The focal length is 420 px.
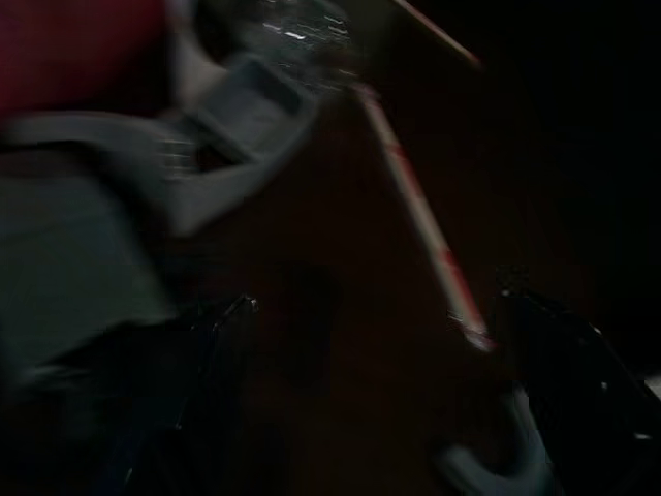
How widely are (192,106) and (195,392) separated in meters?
0.164

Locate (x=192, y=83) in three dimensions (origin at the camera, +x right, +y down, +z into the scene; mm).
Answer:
(-70, -81, 205)

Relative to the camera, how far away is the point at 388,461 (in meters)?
0.162

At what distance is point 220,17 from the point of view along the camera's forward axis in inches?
9.86

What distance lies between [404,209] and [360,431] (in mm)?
149

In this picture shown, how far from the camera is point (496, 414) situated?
202 millimetres

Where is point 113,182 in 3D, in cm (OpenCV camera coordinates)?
(-8.4, -2.5, 15.7)

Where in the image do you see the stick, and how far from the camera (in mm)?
(418, 207), 281 mm

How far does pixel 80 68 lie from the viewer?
6.48 inches

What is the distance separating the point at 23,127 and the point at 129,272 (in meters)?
0.065

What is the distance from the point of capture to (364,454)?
15.8cm

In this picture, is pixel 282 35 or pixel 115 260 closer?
pixel 115 260

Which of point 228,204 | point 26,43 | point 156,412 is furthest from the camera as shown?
point 228,204

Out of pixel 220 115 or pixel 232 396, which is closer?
pixel 232 396

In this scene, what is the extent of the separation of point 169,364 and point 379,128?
0.276 m

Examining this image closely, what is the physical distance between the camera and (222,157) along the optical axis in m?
0.198

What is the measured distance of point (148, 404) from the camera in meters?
0.068

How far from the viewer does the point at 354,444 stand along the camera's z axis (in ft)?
0.521
